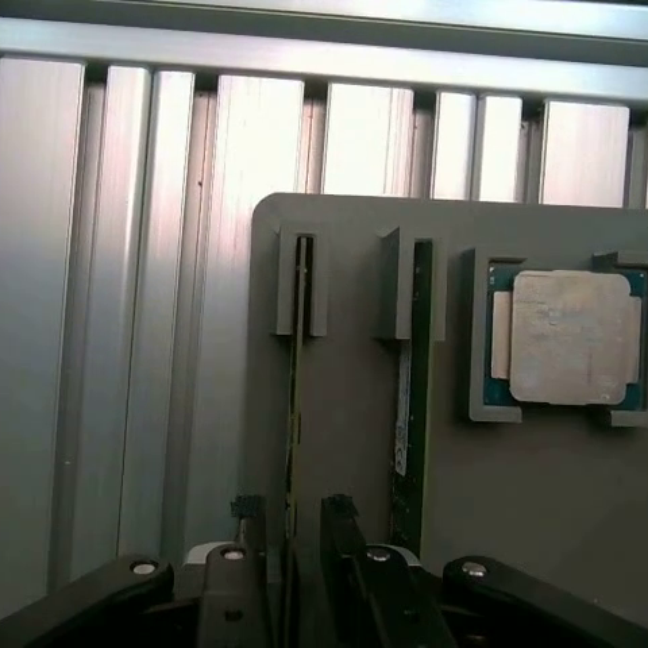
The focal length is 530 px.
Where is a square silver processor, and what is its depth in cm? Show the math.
Location: (574, 320)
Opposite edges: (575, 272), (575, 404)
Size in the image = 404 − 272 = 132 px
True size ≈ 4.3 cm
Depth = focal length × true size / size in the image = 530 × 4.3 / 132 = 17.3 cm
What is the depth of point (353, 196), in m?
0.185
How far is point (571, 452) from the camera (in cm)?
18.2
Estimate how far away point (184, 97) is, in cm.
19.2
